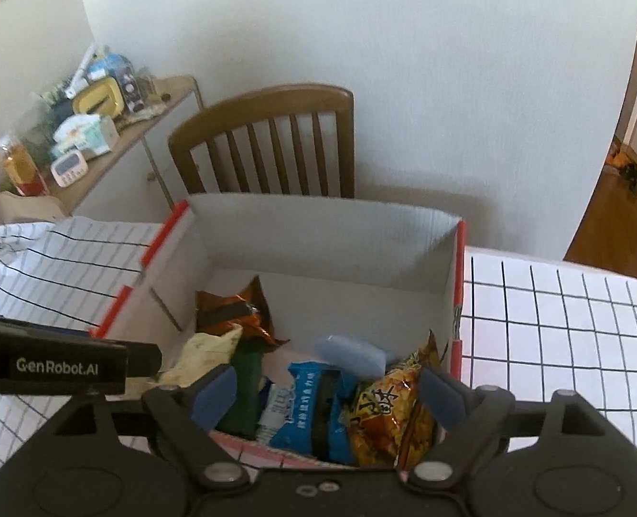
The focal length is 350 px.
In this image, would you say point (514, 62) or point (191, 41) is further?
point (191, 41)

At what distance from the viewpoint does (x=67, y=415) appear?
6.6 cm

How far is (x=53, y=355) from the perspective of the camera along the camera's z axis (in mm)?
89

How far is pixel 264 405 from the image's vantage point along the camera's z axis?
0.285 metres

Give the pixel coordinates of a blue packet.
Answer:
[311,410]

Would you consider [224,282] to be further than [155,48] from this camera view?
No

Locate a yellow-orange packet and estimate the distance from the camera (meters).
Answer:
(392, 415), 0.218 meters

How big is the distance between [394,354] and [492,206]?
96.4 cm

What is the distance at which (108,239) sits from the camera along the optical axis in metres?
0.506

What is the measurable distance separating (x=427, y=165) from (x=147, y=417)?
108.8 centimetres

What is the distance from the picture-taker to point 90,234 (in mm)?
528

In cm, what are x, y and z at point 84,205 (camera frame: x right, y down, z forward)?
(-46.9, -11.5, 59.9)

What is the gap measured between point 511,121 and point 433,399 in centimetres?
101.0

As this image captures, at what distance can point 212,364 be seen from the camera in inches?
10.61

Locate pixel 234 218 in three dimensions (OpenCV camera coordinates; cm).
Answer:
(-8.7, -4.2, 36.1)

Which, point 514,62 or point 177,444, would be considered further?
point 514,62

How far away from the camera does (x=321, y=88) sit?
0.777 meters

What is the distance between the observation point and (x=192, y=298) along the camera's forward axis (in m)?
0.383

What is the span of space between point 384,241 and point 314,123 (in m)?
0.617
